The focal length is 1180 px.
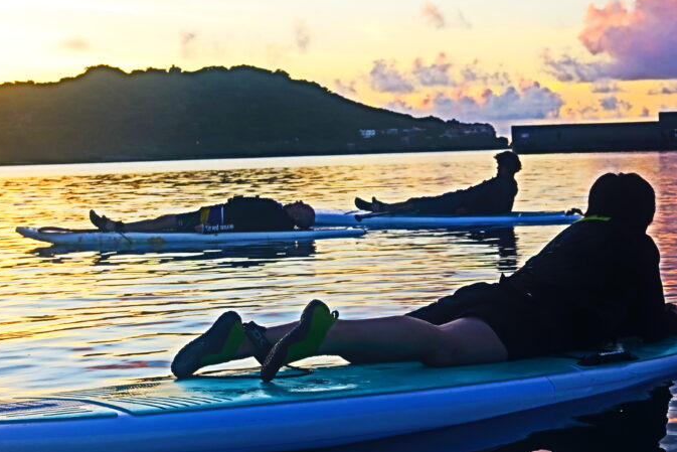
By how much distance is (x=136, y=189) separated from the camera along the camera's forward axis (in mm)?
59977

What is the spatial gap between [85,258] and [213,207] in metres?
2.49

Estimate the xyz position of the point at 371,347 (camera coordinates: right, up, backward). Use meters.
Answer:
(0.20, -0.73, -7.03)

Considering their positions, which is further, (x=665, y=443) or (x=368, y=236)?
(x=368, y=236)

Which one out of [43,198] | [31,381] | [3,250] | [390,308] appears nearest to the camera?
[31,381]

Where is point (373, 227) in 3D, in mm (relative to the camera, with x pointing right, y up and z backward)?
(748, -22, -25012)

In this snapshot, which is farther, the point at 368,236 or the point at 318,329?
the point at 368,236

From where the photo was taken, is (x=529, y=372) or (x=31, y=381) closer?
(x=529, y=372)

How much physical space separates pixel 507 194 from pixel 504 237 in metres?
0.94

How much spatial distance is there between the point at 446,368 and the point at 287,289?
326 inches

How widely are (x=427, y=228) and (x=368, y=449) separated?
1805 centimetres

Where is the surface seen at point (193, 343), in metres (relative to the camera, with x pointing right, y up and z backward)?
(-0.86, -0.70, -7.05)

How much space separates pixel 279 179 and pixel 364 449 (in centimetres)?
6348

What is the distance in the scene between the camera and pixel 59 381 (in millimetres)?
9472

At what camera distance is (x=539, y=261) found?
7.54 meters

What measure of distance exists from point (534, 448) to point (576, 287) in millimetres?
1134

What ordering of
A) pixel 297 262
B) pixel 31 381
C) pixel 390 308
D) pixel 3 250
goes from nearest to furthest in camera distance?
pixel 31 381, pixel 390 308, pixel 297 262, pixel 3 250

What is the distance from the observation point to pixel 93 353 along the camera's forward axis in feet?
35.4

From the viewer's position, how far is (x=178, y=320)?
12.8 m

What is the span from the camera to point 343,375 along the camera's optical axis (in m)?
7.26

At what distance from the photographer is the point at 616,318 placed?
7673 millimetres

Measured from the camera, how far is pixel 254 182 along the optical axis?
66359mm

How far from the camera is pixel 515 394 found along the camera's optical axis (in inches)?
289
